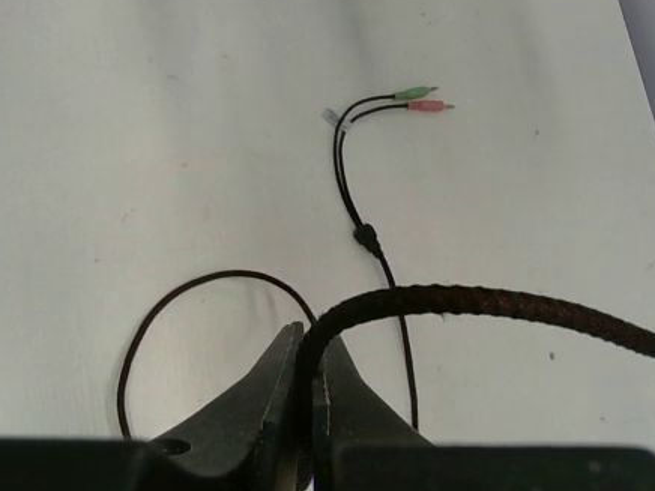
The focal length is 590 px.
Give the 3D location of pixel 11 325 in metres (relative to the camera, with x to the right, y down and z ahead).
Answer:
(-0.189, 0.048, 0.349)

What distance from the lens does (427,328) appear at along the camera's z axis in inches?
17.93

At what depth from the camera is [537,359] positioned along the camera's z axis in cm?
48.6

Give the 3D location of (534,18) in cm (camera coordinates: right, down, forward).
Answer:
(20.4, -22.4, 58.7)

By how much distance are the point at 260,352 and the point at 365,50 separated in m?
0.267

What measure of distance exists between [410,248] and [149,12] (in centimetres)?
26.1

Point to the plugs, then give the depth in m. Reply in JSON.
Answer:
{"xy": [415, 95], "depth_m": 0.505}

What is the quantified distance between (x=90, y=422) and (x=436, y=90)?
377 mm

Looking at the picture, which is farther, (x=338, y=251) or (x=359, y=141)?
(x=359, y=141)

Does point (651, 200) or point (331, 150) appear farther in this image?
point (651, 200)

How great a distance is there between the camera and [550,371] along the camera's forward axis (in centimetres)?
48.9

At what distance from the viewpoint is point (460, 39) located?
0.542 metres

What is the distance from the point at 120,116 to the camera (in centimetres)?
40.7

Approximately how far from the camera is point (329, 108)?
47.1 centimetres

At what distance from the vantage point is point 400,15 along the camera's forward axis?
0.522 meters

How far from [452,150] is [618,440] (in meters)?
0.290

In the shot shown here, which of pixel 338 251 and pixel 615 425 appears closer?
pixel 338 251

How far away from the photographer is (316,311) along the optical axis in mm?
423
